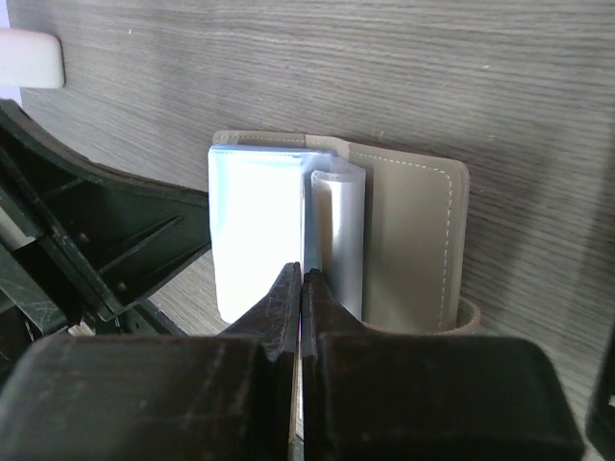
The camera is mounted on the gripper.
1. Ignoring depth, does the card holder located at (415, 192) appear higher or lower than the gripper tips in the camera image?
higher
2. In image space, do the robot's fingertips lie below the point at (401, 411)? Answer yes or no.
no
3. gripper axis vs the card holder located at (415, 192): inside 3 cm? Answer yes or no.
no
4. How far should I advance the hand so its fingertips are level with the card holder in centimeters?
1.8 cm
